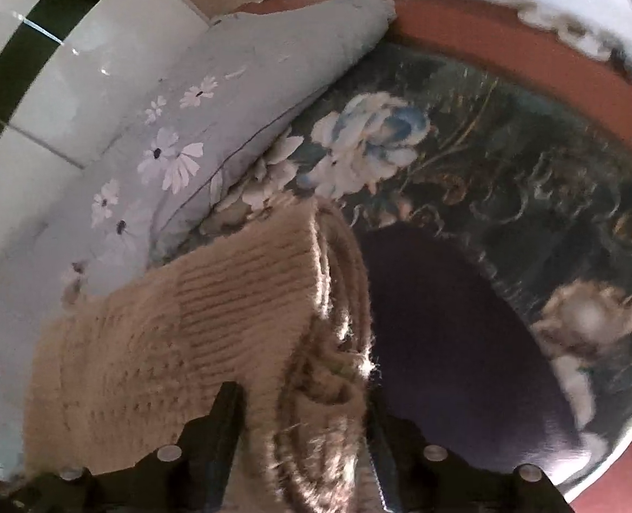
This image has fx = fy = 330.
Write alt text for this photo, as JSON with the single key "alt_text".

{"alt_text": "Close view of a folded tan knit between black gripper fingers, in front of a dark floral surface and grey flowered fabric."}

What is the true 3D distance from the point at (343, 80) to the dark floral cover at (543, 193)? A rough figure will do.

Approx. 16 in

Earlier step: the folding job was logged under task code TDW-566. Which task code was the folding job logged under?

TDW-566

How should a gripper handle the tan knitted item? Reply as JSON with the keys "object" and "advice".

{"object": "tan knitted item", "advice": "Grip the folded layers together with gentle, even pressure, and lift slowly so the knit doesn't snag or unfold."}

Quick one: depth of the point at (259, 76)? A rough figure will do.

Approx. 23 in

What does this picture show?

A folded tan knitted item sits between black gripper fingers, with a dark purple object, a dark floral surface and a grey fabric with white flowers behind it.

